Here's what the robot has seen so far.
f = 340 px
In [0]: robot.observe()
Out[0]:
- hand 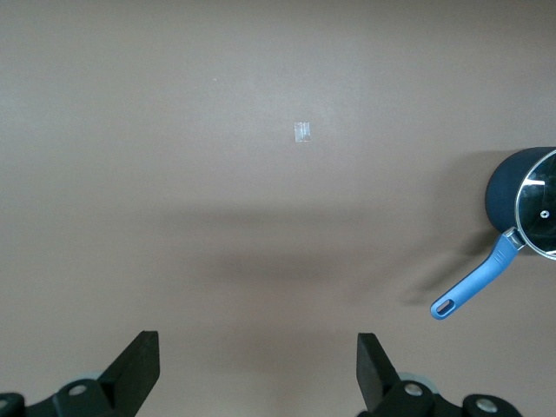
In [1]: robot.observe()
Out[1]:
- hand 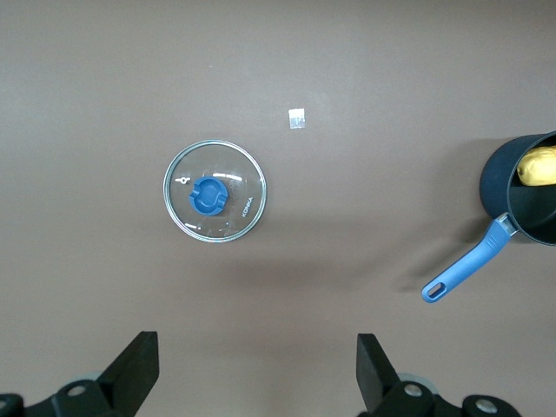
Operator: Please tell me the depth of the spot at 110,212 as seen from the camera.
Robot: 22.5in
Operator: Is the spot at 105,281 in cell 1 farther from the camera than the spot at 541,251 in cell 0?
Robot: yes
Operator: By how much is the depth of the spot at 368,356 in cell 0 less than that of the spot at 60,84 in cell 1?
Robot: 16.0in
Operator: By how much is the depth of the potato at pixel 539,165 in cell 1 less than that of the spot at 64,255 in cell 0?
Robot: 3.1in
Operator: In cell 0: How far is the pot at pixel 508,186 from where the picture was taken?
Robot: 19.6in
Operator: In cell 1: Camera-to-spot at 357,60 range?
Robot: 20.8in
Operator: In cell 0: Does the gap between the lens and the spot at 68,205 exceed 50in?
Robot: no
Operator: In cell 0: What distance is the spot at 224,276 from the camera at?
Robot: 22.8in
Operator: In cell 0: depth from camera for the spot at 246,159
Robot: 21.4in
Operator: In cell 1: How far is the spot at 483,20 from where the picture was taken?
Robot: 20.3in
